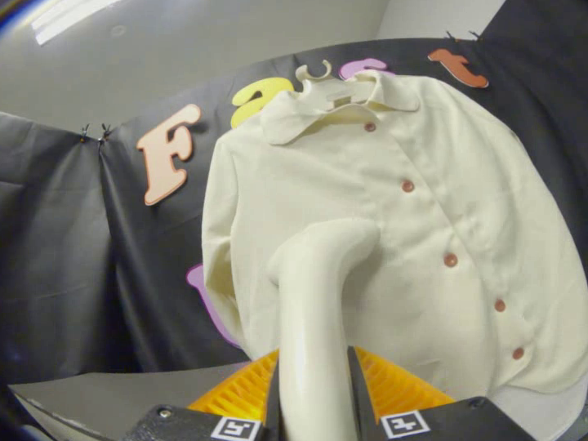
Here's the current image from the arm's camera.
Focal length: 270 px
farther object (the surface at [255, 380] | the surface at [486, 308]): the surface at [486, 308]
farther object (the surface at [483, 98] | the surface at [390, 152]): the surface at [483, 98]
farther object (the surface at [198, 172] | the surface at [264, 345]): the surface at [198, 172]
